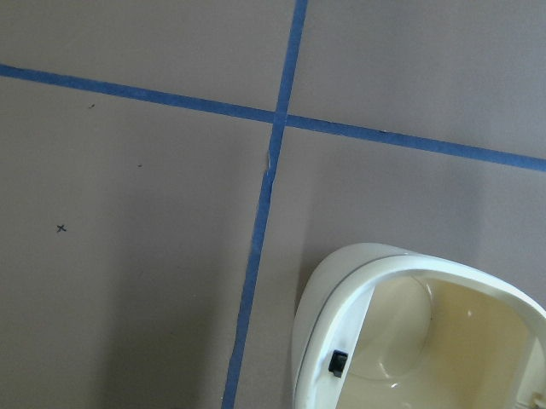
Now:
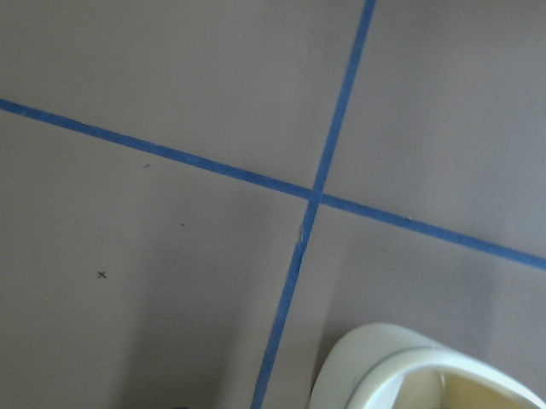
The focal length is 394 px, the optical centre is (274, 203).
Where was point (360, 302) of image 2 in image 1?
[338, 226]
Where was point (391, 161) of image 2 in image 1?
[358, 70]
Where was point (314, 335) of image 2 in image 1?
[293, 265]
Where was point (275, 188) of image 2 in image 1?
[235, 114]
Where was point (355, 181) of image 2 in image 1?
[321, 96]
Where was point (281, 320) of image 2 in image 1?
[257, 254]
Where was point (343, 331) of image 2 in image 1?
[323, 257]
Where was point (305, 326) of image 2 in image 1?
[283, 257]
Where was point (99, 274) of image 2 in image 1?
[58, 228]
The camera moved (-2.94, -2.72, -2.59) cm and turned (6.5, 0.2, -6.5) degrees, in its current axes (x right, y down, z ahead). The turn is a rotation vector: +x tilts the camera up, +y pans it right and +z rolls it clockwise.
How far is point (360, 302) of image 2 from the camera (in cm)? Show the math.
Match in image 1: (338, 226)
Lens distortion: small
With the camera's turn undone = (338, 226) rotated by (-6.5, -0.2, 6.5) degrees = (332, 278)
Disparity in x = 332 - 360 = -28 px
Pixels from centre = 332 - 274 = 58 px
Depth = (focal length * move right - pixels from centre * move ahead) / disparity = (394 * (-2.94) - 58 * (-2.59)) / (-28) = (-1158.36 - (-150.22)) / (-28) = -1008.14 / (-28) = 36.0 cm
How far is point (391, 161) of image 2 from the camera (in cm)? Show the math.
Match in image 1: (358, 70)
Lens distortion: small
With the camera's turn undone = (358, 70) rotated by (-6.5, -0.2, 6.5) degrees = (366, 128)
Disparity in y = 128 - 161 = -33 px
Pixels from centre = 128 - 203 = -75 px
Depth = (focal length * move down - pixels from centre * move ahead) / disparity = (394 * (-2.72) - (-75) * (-2.59)) / (-33) = (-1071.68 - 194.25) / (-33) = -1265.93 / (-33) = 38.4 cm
